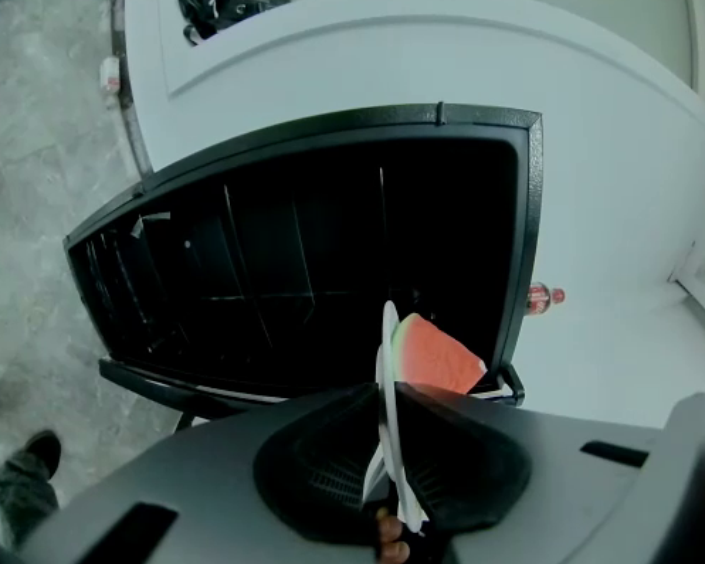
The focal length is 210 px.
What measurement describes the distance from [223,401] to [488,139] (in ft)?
1.818

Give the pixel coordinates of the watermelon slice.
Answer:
[437, 356]

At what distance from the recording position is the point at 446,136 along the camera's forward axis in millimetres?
171

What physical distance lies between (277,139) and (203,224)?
0.548 meters

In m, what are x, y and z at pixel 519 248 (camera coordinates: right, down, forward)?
(0.190, -0.038, 0.199)

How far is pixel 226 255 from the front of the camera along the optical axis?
2.070ft

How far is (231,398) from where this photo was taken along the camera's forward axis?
352 mm

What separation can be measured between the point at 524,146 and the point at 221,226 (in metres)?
0.704

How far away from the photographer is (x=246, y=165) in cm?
21.7

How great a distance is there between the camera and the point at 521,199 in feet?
0.584

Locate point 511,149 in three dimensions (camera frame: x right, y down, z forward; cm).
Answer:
(16.0, -13.9, 16.2)

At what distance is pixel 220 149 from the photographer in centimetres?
21.2

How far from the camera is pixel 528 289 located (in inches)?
8.55

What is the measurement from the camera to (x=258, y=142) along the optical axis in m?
0.203

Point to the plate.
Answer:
(386, 377)
